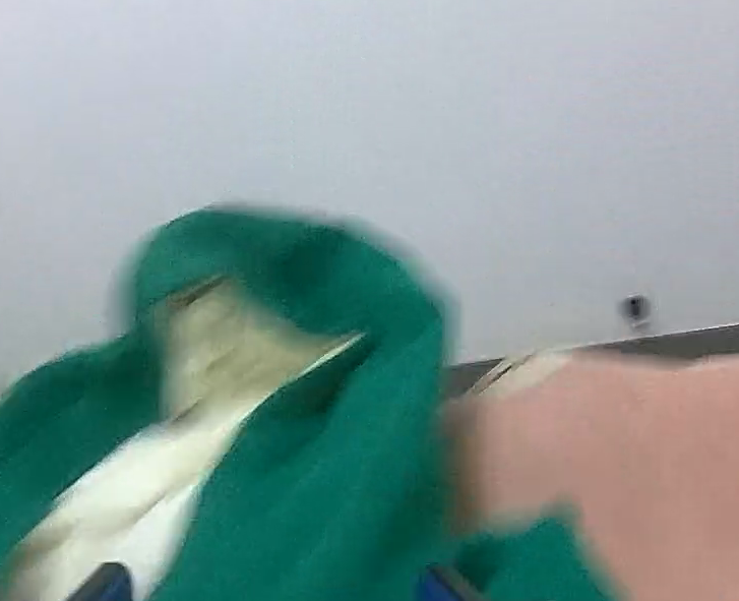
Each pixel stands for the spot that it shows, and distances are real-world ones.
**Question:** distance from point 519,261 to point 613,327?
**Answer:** Around 23 cm

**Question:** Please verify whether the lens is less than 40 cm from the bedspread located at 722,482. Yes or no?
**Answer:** Yes

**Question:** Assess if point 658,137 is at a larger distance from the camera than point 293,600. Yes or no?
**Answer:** Yes

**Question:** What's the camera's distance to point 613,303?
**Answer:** Around 137 cm

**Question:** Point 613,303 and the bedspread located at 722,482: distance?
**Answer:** Around 117 cm

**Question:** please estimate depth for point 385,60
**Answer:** Around 123 cm

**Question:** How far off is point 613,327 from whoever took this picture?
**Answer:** Around 139 cm

